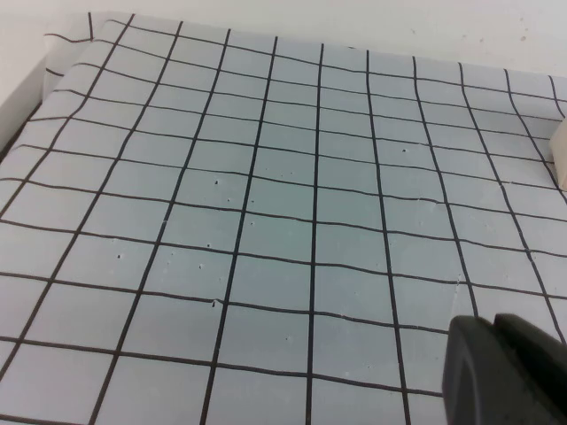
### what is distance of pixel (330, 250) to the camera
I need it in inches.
13.5

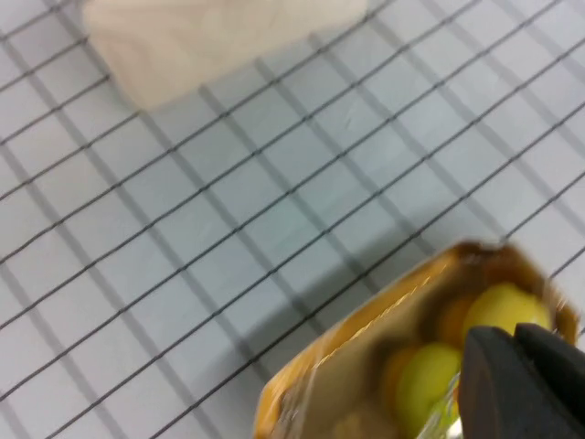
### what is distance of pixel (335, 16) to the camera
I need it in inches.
16.7

